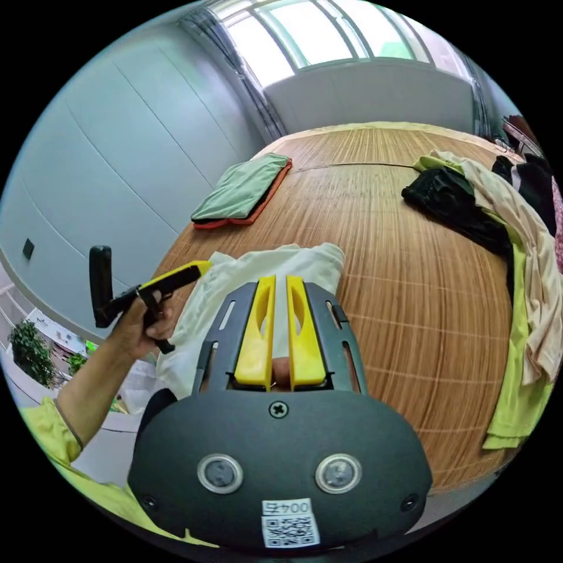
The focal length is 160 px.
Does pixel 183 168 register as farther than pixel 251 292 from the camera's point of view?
Yes

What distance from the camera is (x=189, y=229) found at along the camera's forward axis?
1.833 ft

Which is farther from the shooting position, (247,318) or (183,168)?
(183,168)

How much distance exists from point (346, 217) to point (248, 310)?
290mm

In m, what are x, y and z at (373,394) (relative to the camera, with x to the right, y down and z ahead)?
(0.102, 0.121, 0.143)

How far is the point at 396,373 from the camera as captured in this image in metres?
0.143

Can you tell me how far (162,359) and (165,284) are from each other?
19.1cm

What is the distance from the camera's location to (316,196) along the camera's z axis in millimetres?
364

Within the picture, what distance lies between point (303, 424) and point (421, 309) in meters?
0.212

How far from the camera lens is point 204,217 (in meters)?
0.465

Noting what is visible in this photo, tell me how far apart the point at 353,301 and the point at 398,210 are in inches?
8.47

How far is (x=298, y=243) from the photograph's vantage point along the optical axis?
1.004 feet

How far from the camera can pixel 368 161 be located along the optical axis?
0.369m

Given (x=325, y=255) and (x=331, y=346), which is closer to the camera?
(x=331, y=346)

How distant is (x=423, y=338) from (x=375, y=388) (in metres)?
0.085

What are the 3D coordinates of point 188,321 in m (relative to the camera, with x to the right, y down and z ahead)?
(-0.182, 0.068, 0.284)

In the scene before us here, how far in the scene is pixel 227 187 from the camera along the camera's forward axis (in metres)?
0.495

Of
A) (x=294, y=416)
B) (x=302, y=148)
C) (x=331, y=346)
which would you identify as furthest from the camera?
(x=302, y=148)

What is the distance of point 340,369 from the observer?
6.1 centimetres

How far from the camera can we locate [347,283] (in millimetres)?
225

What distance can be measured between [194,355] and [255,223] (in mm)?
333

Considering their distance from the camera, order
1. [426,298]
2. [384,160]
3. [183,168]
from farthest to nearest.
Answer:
[183,168]
[384,160]
[426,298]

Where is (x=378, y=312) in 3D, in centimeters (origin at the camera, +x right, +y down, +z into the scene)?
(12.4, 3.3, 18.7)
